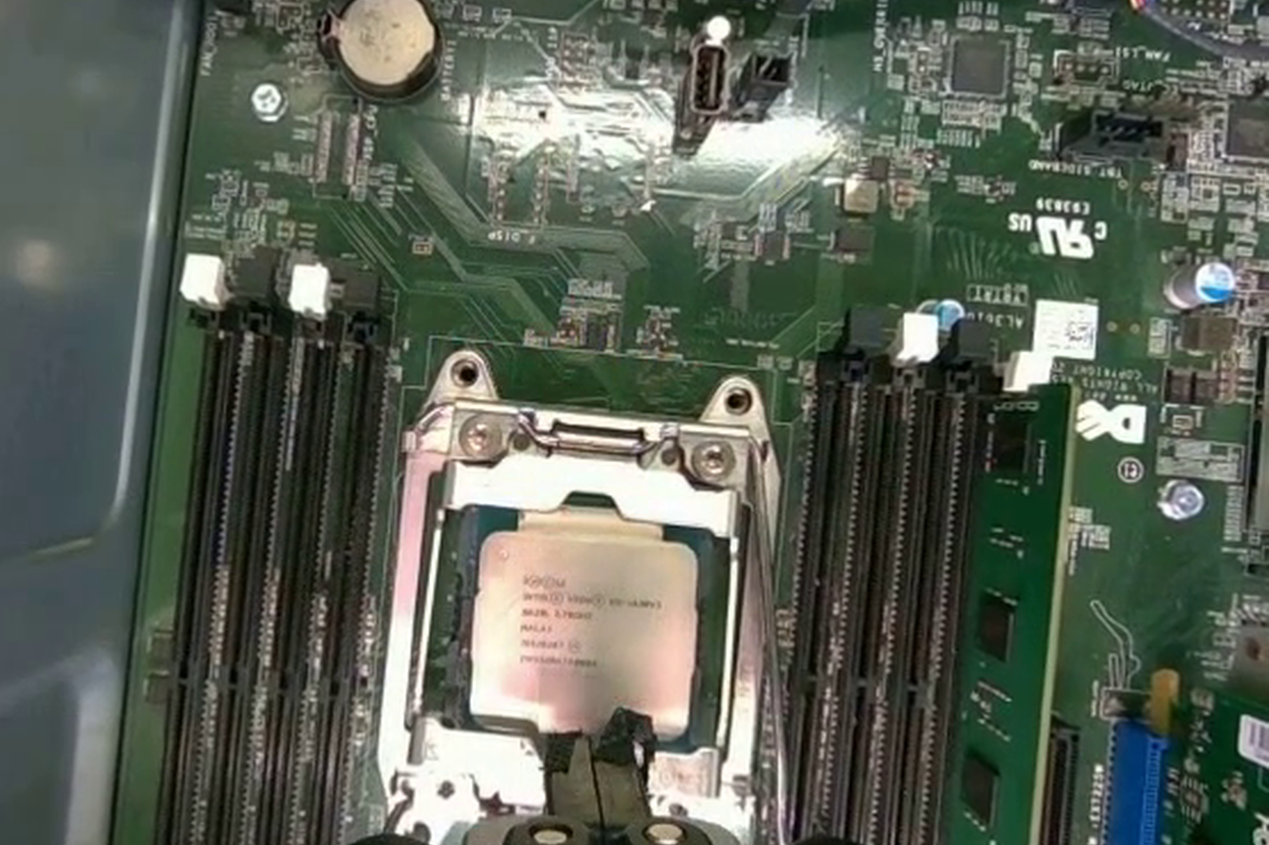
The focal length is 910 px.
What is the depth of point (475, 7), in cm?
18.9
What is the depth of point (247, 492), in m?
0.184
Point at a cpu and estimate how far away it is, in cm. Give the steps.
Location: (587, 629)
Endpoints: (474, 617), (697, 625)
Apparent span = √((697 - 474)² + (625 - 617)²) = 223 px
Actual span ≈ 4.4 cm
Distance = focal length · actual span / apparent span = 910 · 4.4 / 223 = 18.0 cm
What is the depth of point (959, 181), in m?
0.187
